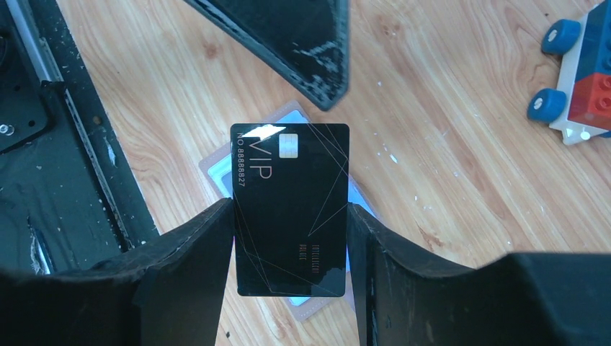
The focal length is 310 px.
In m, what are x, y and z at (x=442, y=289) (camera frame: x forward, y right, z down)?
(0.046, 0.021, 0.018)

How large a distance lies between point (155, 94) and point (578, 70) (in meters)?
0.358

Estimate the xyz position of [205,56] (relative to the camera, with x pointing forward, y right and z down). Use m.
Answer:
(0.293, -0.092, -0.109)

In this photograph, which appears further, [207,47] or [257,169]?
[207,47]

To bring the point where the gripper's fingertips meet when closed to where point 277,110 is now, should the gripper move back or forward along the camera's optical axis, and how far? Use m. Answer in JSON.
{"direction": "forward", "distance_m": 0.129}

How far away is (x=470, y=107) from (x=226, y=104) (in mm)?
218

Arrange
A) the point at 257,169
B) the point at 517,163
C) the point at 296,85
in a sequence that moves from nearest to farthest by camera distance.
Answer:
the point at 296,85
the point at 257,169
the point at 517,163

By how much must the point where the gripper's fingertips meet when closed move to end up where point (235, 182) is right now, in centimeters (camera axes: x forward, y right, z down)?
(-1.0, -2.4, -1.3)

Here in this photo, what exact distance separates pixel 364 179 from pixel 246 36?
0.194 metres

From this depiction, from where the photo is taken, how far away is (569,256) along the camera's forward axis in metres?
0.034

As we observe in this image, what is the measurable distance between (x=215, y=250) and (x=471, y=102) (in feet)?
0.844

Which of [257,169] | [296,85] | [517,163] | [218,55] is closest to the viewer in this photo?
[296,85]

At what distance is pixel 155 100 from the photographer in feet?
0.947

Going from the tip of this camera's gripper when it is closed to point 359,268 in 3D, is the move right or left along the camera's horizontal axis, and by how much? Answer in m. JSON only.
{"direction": "right", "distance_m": 0.026}

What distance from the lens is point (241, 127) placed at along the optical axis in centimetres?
13.6

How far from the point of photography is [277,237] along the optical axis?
0.472 feet

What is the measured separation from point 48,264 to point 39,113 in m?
0.139

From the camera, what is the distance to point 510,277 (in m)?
0.036

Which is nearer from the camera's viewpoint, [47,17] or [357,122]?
[357,122]

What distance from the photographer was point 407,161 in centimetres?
26.7

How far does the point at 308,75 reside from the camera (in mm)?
100

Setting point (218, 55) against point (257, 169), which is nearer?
point (257, 169)

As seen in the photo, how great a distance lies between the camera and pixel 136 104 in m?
0.289

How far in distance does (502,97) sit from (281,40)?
0.256 m

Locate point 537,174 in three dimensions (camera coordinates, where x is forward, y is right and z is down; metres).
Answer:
(0.259, 0.199, 0.003)

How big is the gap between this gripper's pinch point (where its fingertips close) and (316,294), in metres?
0.044

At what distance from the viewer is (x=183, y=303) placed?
3.23 inches
